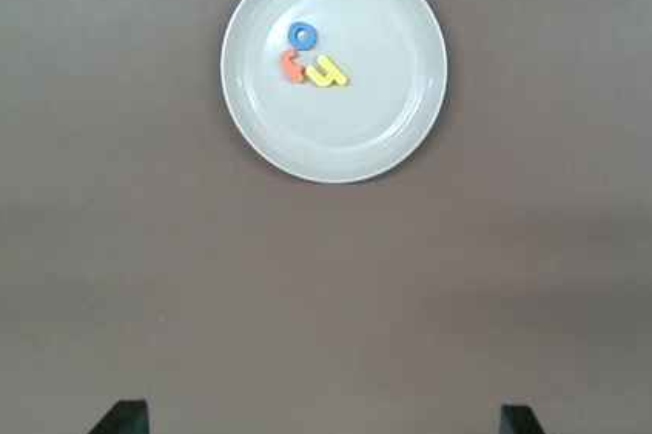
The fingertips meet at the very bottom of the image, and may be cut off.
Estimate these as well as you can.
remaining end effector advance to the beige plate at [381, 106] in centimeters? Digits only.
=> 39.7
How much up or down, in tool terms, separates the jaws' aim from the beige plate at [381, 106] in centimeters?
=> up: 10.1
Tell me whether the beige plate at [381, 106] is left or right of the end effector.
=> right
